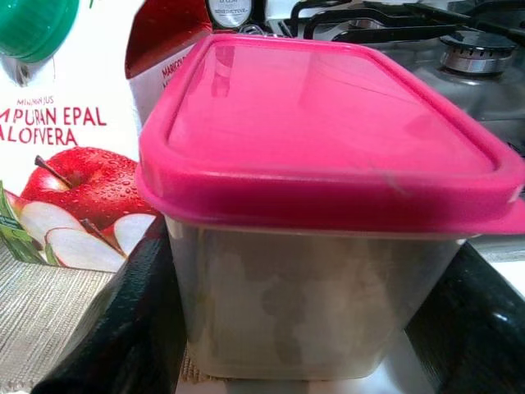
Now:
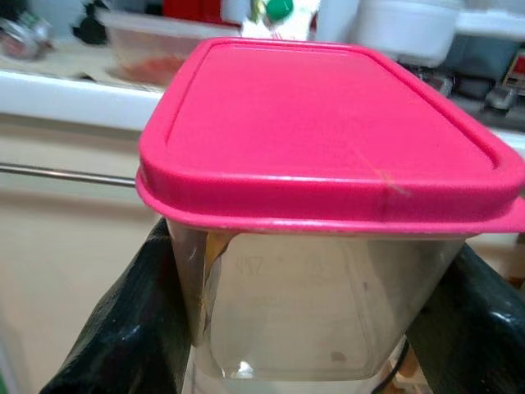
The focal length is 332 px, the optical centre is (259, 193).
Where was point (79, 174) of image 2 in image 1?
out of view
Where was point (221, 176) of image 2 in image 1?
moved
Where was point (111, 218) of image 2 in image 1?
out of view
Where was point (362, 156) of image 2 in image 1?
moved
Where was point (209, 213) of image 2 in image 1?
moved
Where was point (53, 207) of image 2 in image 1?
out of view
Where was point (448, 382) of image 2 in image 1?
on the gripper
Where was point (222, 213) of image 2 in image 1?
moved
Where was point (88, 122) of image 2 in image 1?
out of view
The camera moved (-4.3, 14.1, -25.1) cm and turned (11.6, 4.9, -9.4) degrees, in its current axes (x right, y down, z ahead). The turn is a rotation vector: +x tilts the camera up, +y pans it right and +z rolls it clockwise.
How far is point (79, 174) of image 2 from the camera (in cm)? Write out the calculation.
Same point in image 1: out of view, so can't triangulate
Depth: about 34.3 cm
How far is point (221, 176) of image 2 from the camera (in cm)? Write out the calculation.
Same point in image 1: it moved, so can't triangulate
Depth: about 5.1 cm
